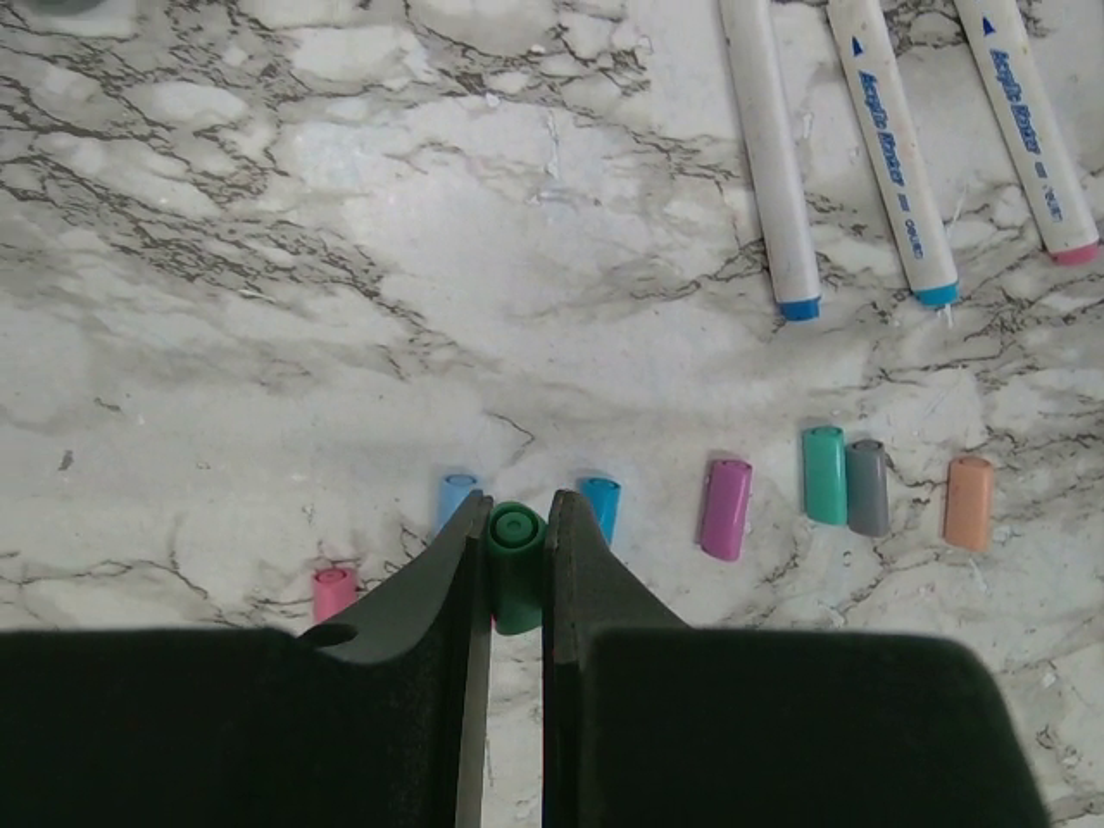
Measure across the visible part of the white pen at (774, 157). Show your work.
Physical size ≈ 1.2 cm
Edge pixels: (751, 162), (795, 154)
Size in the image = sqrt((795 - 751)^2 + (162 - 154)^2) = 45 px
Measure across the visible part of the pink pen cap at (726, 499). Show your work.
Physical size ≈ 3.2 cm
Edge pixels: (718, 558), (732, 459)
Size in the image = sqrt((732 - 718)^2 + (558 - 459)^2) = 100 px
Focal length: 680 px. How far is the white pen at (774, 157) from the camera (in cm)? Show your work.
Depth = focal length * physical size / size in the image = 680 * 1.2 / 45 = 18.1 cm
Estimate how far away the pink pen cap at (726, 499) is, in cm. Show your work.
Depth = focal length * physical size / size in the image = 680 * 3.2 / 100 = 21.8 cm
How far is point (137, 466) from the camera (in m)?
0.186
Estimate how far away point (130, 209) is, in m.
0.170
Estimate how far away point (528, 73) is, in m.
0.177
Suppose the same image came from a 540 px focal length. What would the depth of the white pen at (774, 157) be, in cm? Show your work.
Depth = focal length * physical size / size in the image = 540 * 1.2 / 45 = 14.4 cm
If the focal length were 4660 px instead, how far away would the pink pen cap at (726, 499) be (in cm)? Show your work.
Depth = focal length * physical size / size in the image = 4660 * 3.2 / 100 = 149.1 cm
